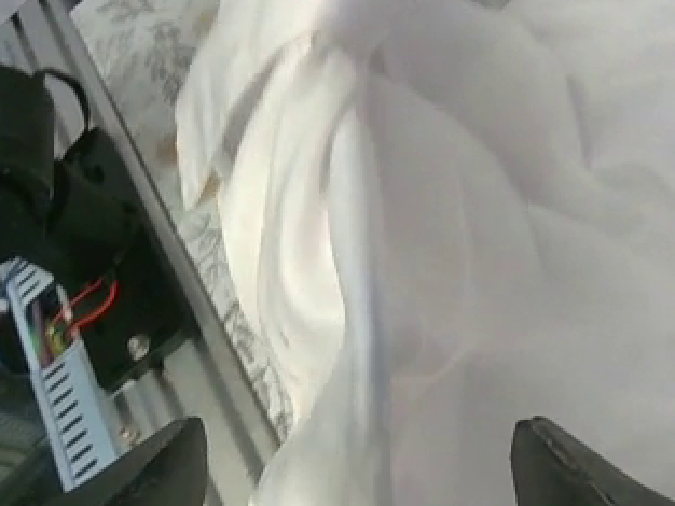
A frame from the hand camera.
In camera coordinates, the spot at pixel column 113, row 276 has a depth of 20.6in.
Along the camera's viewing axis, the spot at pixel column 348, row 336 is 7.6in out.
The real-world distance between the spot at pixel column 348, row 336 and the spot at pixel column 315, row 199 is approximately 1.4in.
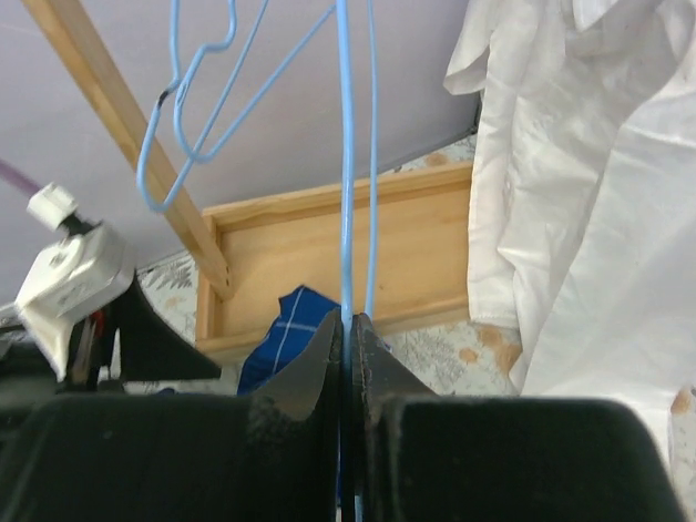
In camera coordinates, the spot at pixel column 550, row 347 has a depth of 16.0in.
Along the camera's viewing axis, the spot at pixel column 336, row 51 is 23.5in out.
The real-world distance between the spot at pixel column 681, row 489 and the spot at pixel column 118, row 94 is approximately 26.1in.
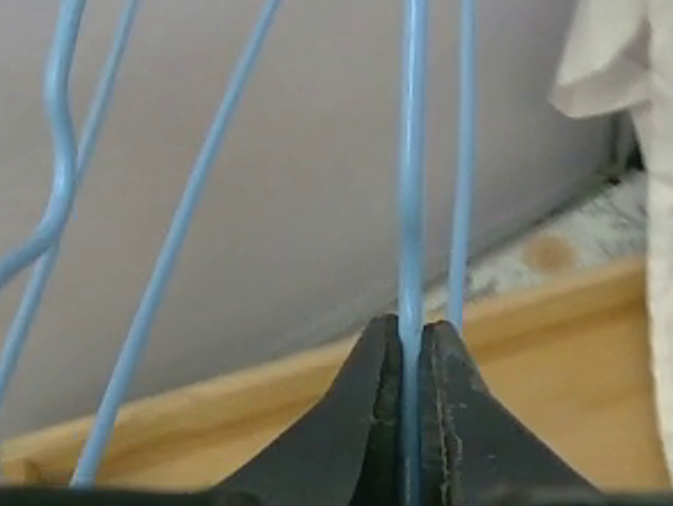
In camera coordinates, the spot at pixel column 78, row 340 has a depth of 22.8in.
Along the camera's viewing axis, the spot at pixel column 603, row 454 is 21.2in out.
The real-world distance between the spot at pixel column 474, row 111 and the spot at pixel column 603, row 454 is approximately 10.1in.
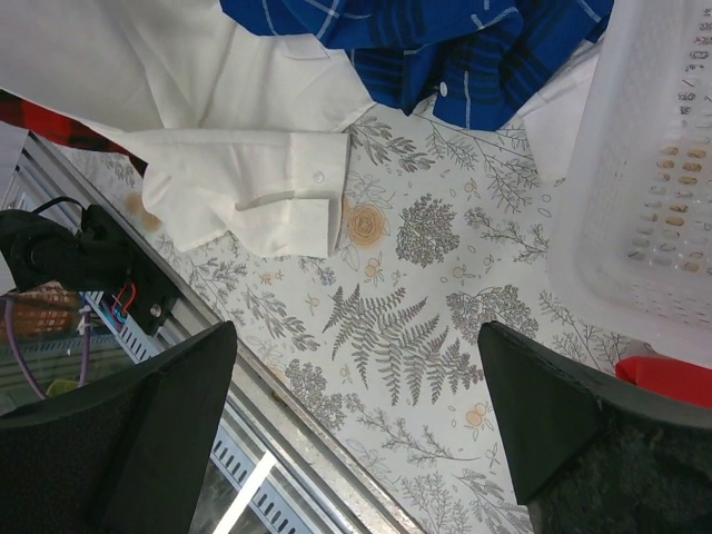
In camera coordinates, the spot at pixel column 253, row 50 has a depth of 15.8in.
Along the camera's viewing axis, the spot at pixel column 225, row 40 is 15.8in out.
The real-world distance between the spot at pixel column 414, row 318 and the spot at pixel column 366, row 210 is approximately 4.3in.
